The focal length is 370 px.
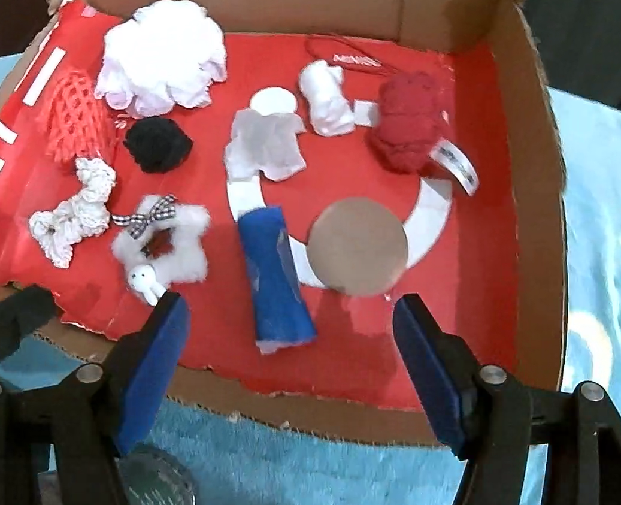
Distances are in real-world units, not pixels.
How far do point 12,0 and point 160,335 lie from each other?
5.385 feet

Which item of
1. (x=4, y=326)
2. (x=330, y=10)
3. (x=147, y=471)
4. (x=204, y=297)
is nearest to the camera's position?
(x=4, y=326)

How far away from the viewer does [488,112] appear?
210 millimetres

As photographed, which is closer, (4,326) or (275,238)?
(4,326)

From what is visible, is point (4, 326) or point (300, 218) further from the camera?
point (300, 218)

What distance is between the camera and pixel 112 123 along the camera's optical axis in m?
0.225

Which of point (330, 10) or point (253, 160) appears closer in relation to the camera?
point (253, 160)

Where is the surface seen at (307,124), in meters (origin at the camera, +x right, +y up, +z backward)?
(-0.002, 0.084, -0.233)

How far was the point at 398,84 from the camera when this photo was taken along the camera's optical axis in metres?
0.209

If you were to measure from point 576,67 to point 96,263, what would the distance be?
91.1 centimetres

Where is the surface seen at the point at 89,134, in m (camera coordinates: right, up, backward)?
(-0.146, 0.074, -0.204)

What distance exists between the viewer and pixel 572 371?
176 millimetres

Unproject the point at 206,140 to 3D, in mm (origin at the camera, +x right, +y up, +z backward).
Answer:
(-69, 74, -231)

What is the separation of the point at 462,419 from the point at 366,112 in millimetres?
209

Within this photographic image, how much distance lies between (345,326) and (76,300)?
0.526 feet

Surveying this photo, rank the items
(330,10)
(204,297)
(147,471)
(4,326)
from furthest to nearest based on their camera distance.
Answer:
1. (330,10)
2. (204,297)
3. (147,471)
4. (4,326)

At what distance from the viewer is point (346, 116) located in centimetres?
21.7

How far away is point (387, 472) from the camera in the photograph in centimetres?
16.9

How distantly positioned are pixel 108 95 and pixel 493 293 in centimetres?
26.8

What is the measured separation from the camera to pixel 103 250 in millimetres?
211

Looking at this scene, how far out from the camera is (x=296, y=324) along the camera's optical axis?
0.591 ft

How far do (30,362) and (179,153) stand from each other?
0.180 meters

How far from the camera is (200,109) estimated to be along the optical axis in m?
0.240
